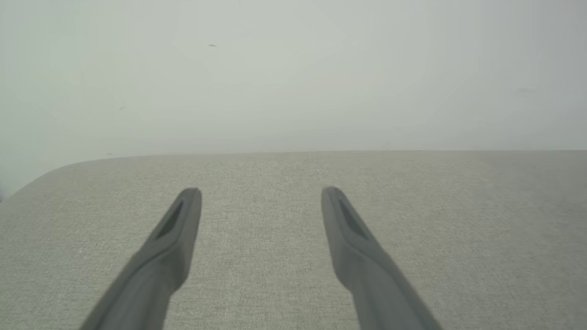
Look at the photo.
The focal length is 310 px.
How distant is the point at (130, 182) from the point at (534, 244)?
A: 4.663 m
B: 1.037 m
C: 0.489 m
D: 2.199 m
C
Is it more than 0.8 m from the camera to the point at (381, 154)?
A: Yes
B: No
B
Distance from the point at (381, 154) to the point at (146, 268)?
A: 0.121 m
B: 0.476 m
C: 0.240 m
B
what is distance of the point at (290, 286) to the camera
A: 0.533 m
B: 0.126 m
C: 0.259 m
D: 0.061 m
C
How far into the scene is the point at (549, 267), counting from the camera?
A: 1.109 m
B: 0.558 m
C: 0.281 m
C
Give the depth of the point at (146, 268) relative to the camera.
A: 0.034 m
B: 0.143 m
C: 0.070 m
C
